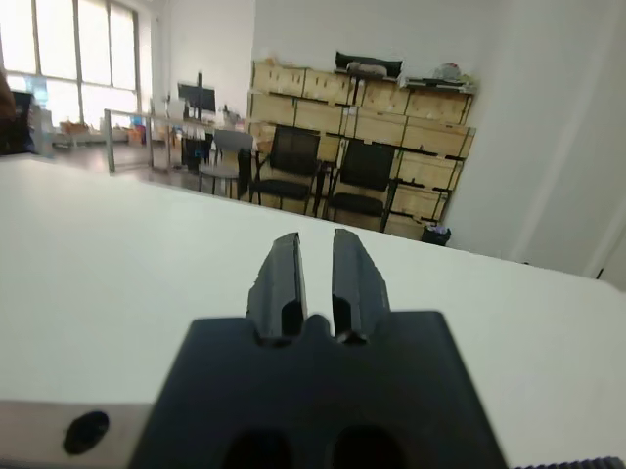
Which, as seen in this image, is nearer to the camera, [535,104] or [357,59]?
[535,104]

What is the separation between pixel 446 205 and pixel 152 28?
438.7 centimetres

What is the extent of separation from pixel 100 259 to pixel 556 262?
2467 mm

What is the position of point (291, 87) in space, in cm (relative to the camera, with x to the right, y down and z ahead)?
(-28.2, -148.1, 262.8)

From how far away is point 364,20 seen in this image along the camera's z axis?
100.11 inches

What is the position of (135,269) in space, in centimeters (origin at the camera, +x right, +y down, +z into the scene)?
(-21.8, 2.2, 33.7)

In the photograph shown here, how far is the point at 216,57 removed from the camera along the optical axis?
3644mm

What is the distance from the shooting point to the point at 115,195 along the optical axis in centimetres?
56.1

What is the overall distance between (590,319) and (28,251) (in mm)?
752

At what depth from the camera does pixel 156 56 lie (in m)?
3.877

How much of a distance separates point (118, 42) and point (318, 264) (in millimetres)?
5453

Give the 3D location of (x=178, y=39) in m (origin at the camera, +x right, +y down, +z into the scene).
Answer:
(-1.870, -2.736, 3.712)

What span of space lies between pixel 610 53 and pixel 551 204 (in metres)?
0.905

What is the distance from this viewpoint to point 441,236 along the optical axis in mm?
2502

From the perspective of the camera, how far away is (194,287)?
0.325 metres

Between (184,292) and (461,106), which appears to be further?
(461,106)

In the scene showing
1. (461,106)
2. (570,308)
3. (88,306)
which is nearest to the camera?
(88,306)

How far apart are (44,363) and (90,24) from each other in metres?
5.395

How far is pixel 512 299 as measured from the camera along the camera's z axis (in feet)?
1.452

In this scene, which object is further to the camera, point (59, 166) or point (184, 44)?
point (184, 44)

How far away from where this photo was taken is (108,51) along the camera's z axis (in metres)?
3.930

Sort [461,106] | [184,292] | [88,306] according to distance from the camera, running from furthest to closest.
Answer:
1. [461,106]
2. [184,292]
3. [88,306]

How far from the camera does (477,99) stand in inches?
91.33
